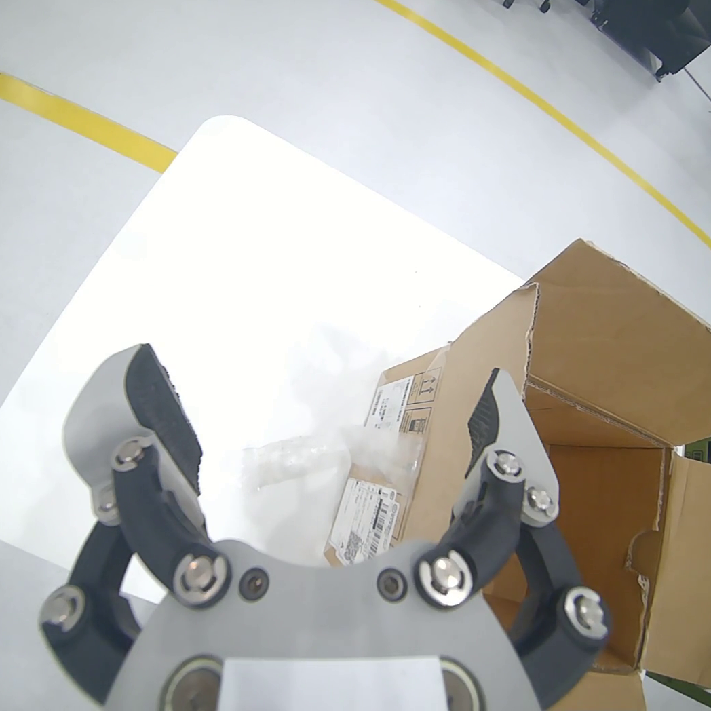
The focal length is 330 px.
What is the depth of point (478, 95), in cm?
154.4
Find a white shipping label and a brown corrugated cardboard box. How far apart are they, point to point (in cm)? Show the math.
White shipping label: pixel (388, 411), depth ≈ 35.0 cm
Brown corrugated cardboard box: pixel (620, 376), depth ≈ 25.3 cm
Difference across the image ≈ 17.9 cm
Depth difference = 35.0 − 25.3 = 9.7 cm
Total distance = √(difference across the image² + depth difference²) = √(17.9² + 9.7²) = 20.4 cm
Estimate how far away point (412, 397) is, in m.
0.30
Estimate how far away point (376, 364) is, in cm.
44.4
